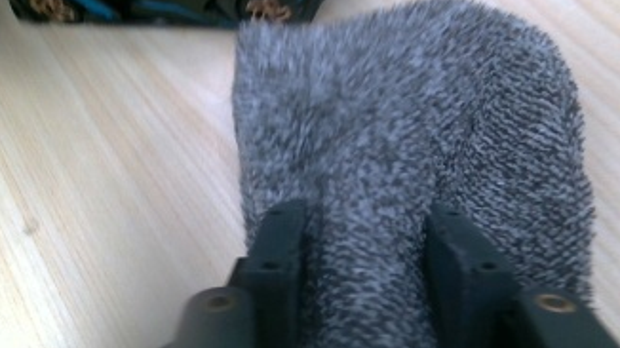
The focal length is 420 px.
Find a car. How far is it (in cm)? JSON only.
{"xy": [202, 4], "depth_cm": 15.4}
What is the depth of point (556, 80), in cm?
10.1
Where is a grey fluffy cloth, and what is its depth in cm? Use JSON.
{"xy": [407, 111], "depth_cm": 10.0}
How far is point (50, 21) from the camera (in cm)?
17.2
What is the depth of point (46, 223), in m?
0.148
